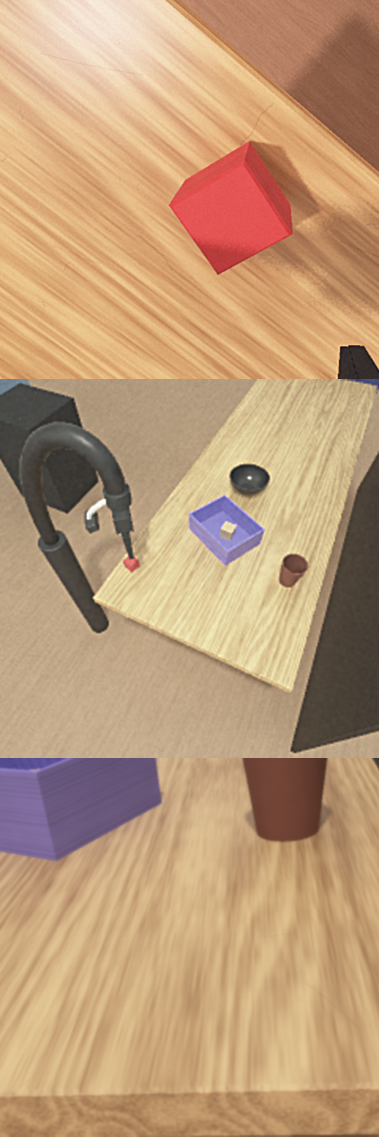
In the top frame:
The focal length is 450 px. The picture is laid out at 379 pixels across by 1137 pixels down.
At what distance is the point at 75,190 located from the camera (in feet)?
0.721

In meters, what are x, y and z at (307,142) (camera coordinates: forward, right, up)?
(0.192, 0.052, 0.021)

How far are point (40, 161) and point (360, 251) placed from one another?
15.5cm

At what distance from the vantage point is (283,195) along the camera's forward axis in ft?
0.646

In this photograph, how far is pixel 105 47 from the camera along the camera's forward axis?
19.5cm

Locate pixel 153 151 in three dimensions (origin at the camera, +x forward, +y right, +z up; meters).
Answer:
(0.206, -0.016, 0.018)

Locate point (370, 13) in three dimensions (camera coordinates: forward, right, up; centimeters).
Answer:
(73.2, 31.1, 30.5)

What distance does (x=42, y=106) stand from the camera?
0.686 ft

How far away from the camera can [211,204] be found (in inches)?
6.75

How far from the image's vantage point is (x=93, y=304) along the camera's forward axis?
23.9 cm

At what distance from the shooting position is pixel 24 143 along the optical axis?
0.711 feet

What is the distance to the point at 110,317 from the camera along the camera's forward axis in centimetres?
24.0

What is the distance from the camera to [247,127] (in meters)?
0.195
